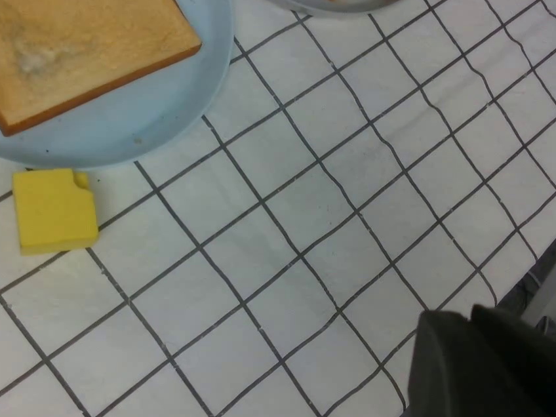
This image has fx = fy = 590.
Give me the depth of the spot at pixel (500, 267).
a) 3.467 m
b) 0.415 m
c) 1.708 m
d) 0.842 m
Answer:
b
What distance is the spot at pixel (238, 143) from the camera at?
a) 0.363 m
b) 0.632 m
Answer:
a
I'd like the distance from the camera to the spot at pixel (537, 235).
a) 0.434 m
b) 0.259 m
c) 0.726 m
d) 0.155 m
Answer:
a
